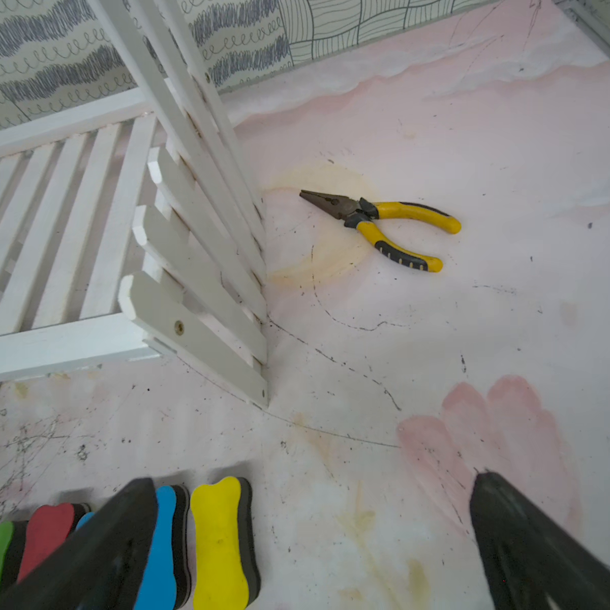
Report the distance the red eraser near 52,524 lies ahead of the fingertips along the gripper's heading. In centimeters, please. Format: JSON -> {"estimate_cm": 9.3}
Fingertips: closer than 11 cm to the yellow-topped eraser near 229,579? Format: JSON -> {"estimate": false}
Checking alignment with the red eraser near 52,524: does the arm go left or right? Format: JSON -> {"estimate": "left"}
Which one, up or down in the camera frame, makes the tool point straight at the red eraser near 52,524? Format: JSON -> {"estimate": "down"}
